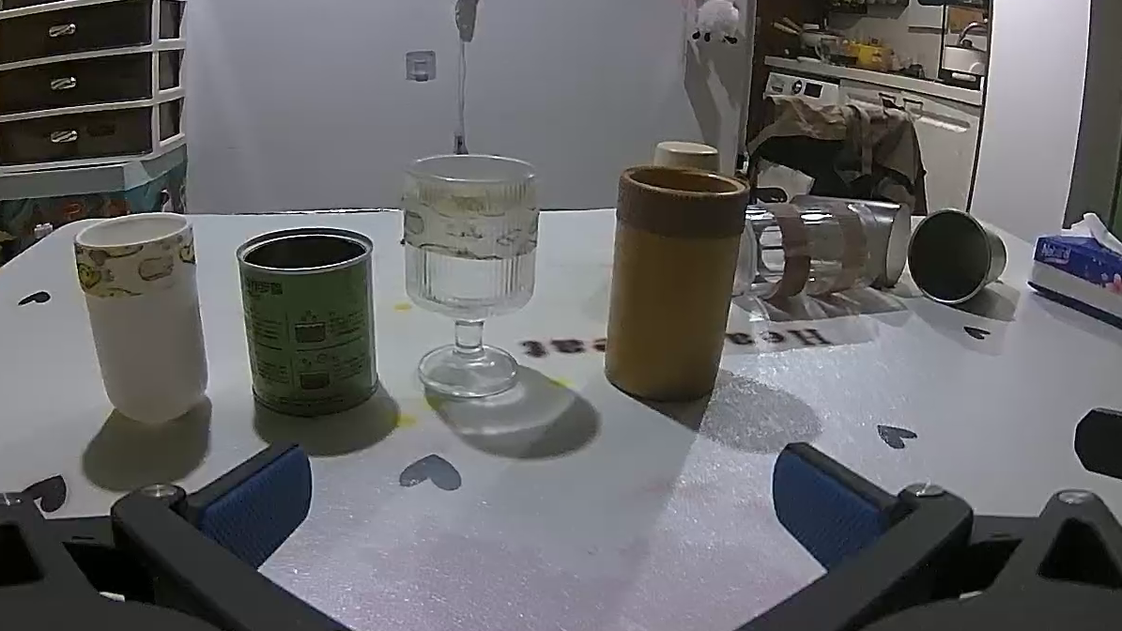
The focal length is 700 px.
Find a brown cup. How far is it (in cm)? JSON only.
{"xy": [676, 215], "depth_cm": 34.8}
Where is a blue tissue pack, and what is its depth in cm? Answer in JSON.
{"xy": [1083, 274], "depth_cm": 52.3}
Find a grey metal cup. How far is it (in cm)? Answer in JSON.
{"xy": [958, 257], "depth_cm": 54.4}
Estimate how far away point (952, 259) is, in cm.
54.9
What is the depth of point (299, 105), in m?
1.236
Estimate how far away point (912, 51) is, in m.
2.728
